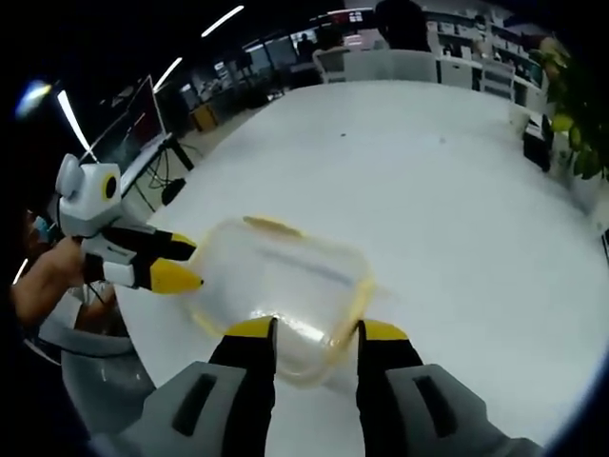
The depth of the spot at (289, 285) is 0.205 m.
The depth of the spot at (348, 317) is 0.170 m.
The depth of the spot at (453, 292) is 0.160 m.
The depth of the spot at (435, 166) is 0.269 m.
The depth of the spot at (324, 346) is 0.159 m.
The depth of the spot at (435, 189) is 0.242 m.
